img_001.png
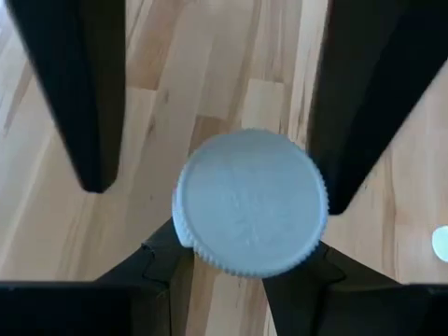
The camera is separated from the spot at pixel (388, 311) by 4.5 centimeters.
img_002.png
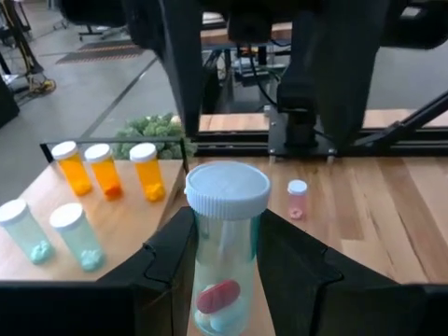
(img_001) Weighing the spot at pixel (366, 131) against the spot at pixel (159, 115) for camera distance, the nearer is the spot at pixel (366, 131).
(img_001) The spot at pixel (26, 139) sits 27.9 centimeters from the camera.
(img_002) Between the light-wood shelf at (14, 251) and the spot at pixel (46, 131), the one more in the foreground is the light-wood shelf at (14, 251).
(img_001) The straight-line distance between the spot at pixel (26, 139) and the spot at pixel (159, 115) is 13.1 centimeters.
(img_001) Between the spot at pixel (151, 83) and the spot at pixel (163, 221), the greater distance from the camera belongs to the spot at pixel (151, 83).
